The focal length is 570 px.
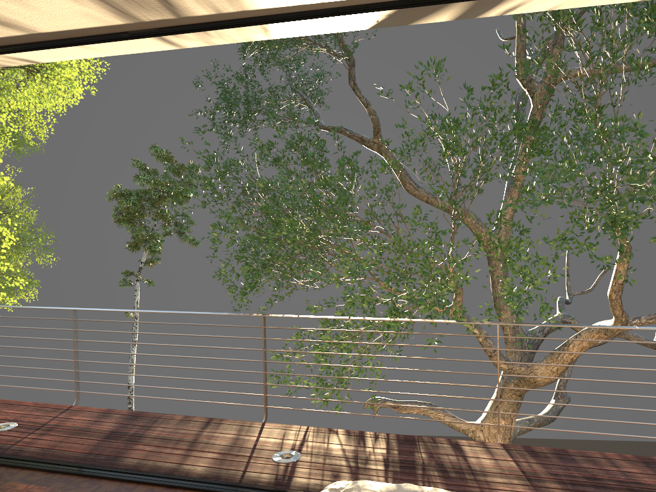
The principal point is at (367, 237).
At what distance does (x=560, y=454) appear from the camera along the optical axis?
3439 millimetres

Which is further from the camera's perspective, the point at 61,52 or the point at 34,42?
the point at 61,52

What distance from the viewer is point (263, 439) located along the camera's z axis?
374 cm

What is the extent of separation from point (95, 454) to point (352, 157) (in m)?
6.24

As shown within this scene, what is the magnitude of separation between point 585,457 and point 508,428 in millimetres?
8268

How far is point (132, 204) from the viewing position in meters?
22.1

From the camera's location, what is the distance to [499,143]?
6.20 meters

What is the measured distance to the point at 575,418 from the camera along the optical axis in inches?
140

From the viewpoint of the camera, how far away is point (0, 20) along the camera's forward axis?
264 cm

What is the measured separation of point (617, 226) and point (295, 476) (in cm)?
400

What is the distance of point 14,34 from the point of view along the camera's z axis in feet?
9.84

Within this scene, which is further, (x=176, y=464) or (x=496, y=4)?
(x=176, y=464)

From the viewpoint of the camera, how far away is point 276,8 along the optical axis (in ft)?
8.89

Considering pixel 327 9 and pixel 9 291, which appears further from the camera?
pixel 9 291

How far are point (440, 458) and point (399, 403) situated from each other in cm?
869

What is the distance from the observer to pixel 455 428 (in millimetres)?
11491

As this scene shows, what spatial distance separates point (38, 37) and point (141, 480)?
98.9 inches

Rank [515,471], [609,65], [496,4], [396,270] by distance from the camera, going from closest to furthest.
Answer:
[496,4] → [515,471] → [609,65] → [396,270]

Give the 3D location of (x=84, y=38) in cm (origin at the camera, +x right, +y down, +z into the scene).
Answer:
(-157, -110, 314)

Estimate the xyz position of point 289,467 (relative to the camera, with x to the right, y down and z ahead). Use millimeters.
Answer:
(-456, 1345, 3313)

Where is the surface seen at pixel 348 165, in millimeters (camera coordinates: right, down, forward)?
(-258, -991, 7804)

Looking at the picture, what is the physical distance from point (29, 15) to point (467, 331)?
206 inches

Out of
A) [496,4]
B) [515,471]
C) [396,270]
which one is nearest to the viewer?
[496,4]
